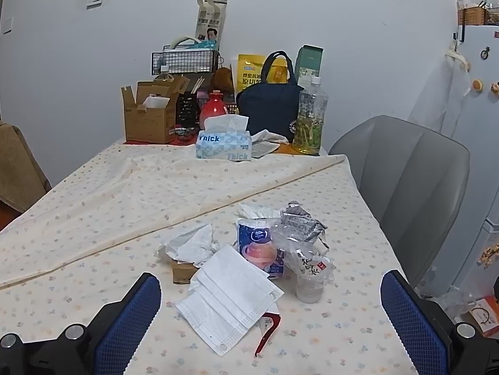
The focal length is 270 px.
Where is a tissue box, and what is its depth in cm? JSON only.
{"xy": [211, 145], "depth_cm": 63.9}
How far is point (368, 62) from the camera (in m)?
1.078
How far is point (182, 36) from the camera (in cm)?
99.5
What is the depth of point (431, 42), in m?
1.012
